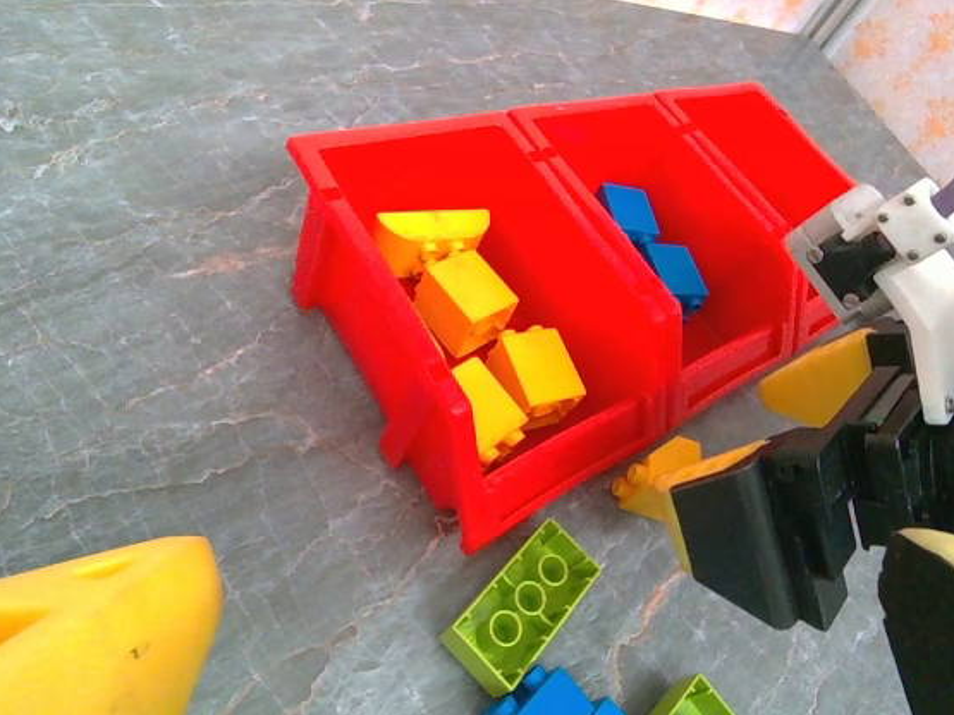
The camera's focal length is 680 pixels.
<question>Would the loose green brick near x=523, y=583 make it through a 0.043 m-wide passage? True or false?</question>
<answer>true</answer>
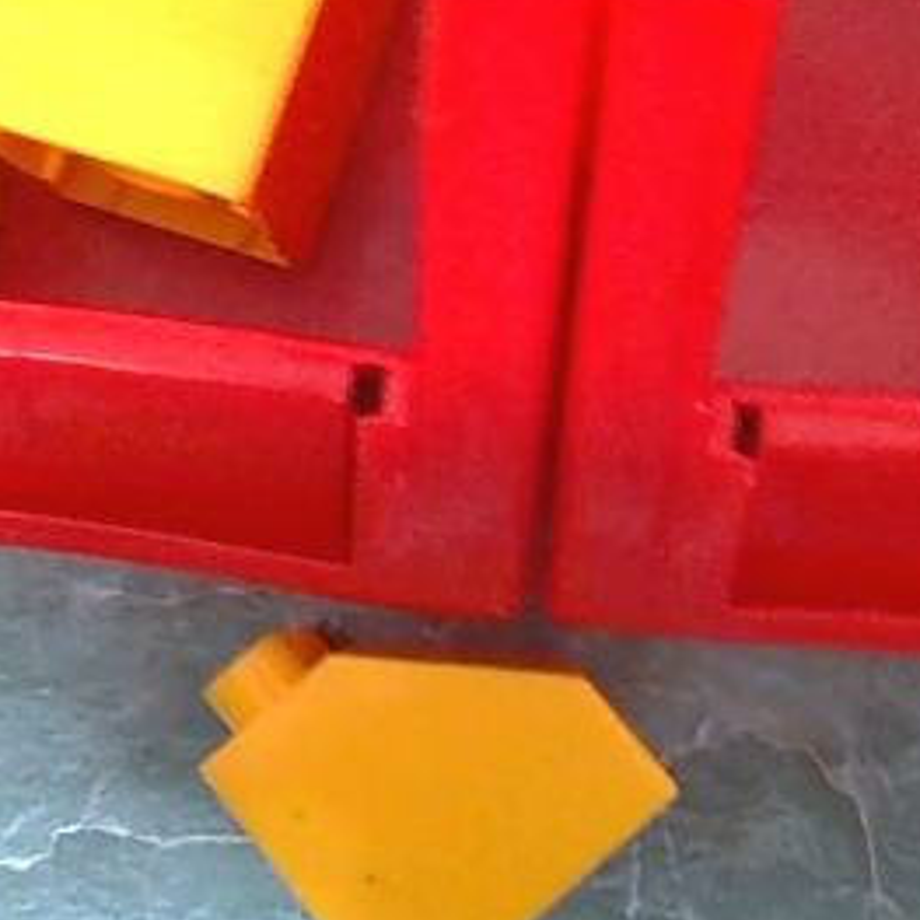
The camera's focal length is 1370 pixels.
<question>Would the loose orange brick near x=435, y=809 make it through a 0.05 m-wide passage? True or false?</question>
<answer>true</answer>
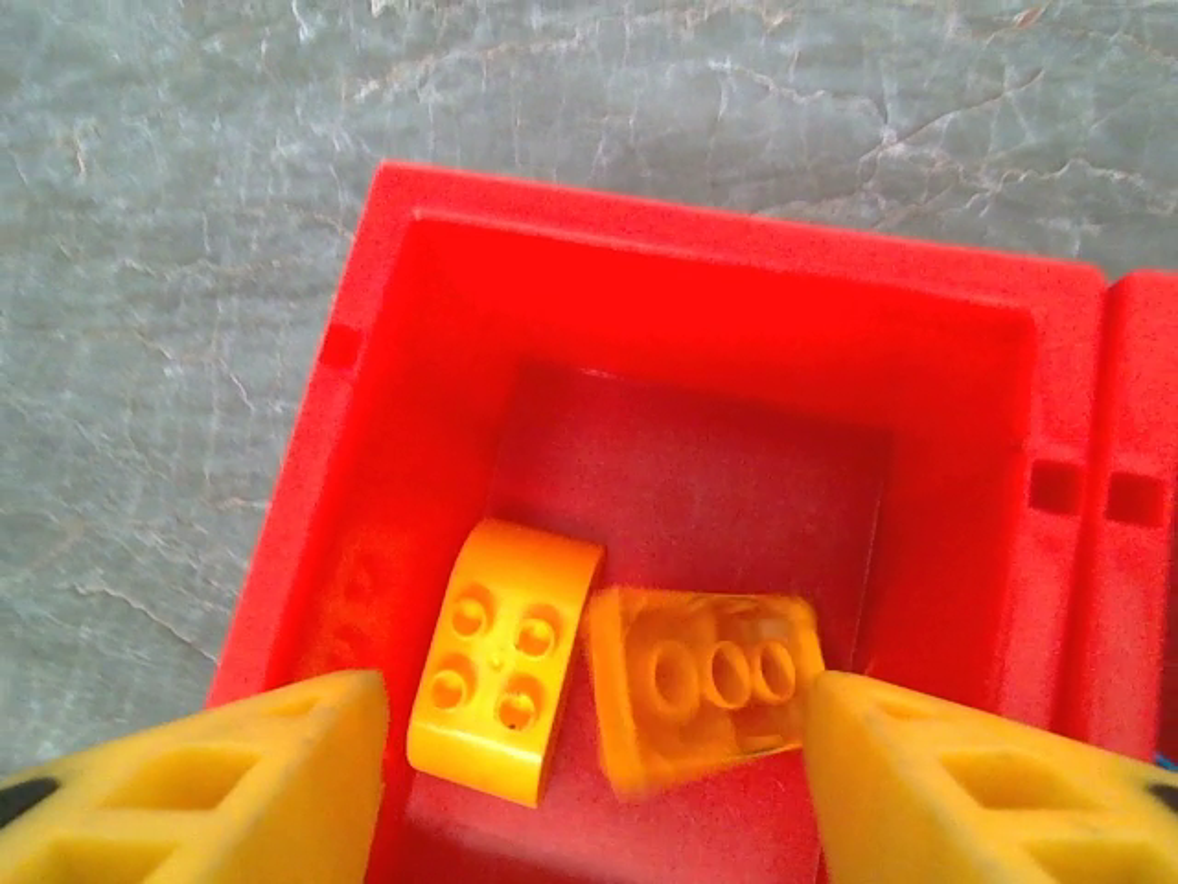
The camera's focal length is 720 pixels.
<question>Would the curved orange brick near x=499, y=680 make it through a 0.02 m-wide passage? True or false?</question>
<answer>false</answer>
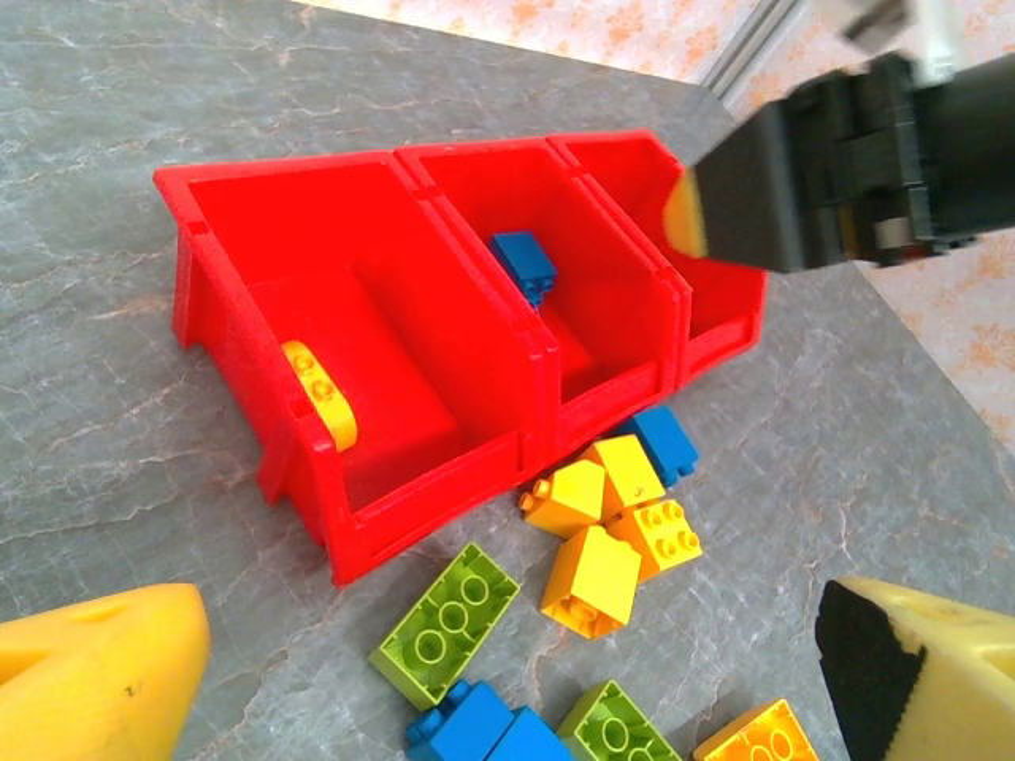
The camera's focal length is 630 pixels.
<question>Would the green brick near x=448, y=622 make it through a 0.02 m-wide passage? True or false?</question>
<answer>false</answer>
